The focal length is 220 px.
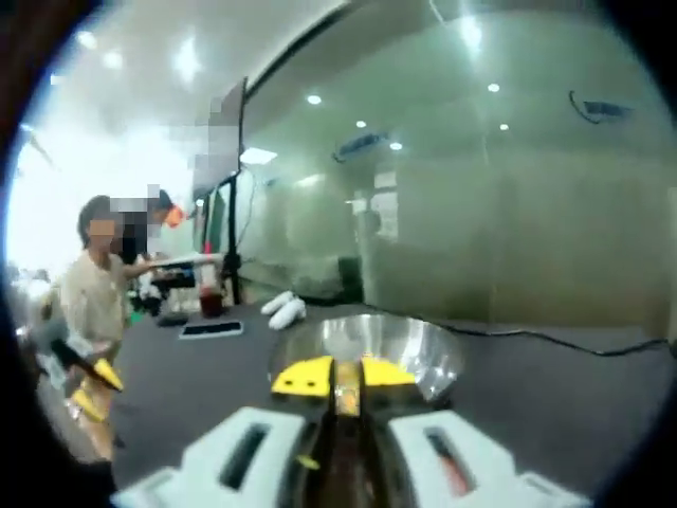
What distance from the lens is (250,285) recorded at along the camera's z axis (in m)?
1.37

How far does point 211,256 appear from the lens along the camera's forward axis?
558 mm

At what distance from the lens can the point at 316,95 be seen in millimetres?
827

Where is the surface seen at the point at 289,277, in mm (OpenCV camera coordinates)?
(-287, 110, 1060)

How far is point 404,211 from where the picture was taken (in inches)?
24.39

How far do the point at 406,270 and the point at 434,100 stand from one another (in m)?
0.52

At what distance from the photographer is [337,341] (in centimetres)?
27.5

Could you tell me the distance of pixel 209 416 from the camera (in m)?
0.18

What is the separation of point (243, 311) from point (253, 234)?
0.80m

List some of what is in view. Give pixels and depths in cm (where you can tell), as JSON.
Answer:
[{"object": "red cup", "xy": [213, 302], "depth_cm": 57.0}, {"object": "bowl", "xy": [423, 349], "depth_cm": 23.2}, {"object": "person", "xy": [94, 287]}, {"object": "small orange candy", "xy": [346, 401]}]

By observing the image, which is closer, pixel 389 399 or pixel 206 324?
pixel 389 399

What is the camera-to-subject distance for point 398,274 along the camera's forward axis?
2.169 feet

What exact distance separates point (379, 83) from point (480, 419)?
915 millimetres

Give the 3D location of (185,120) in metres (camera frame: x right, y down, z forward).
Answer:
(-1.585, -1.322, 1.426)

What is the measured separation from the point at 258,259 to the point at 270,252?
16.1 centimetres

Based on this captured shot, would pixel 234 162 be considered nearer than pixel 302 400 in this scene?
No

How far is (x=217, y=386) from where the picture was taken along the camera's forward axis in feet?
0.81

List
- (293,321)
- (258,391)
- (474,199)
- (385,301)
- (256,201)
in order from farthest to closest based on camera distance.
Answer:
(256,201), (385,301), (293,321), (474,199), (258,391)
